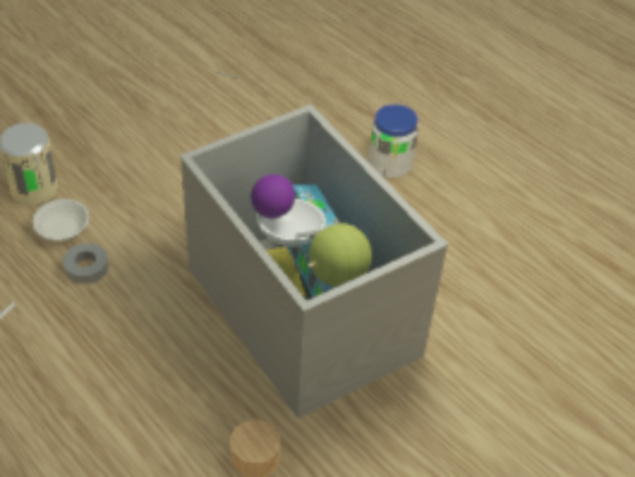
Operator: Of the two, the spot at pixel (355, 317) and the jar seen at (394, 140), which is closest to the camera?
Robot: the spot at pixel (355, 317)
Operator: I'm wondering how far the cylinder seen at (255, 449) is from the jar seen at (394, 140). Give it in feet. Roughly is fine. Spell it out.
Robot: two feet
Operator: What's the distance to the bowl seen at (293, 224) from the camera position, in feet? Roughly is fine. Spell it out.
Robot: four feet
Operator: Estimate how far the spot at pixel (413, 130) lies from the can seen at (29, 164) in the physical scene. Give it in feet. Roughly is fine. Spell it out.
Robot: two feet
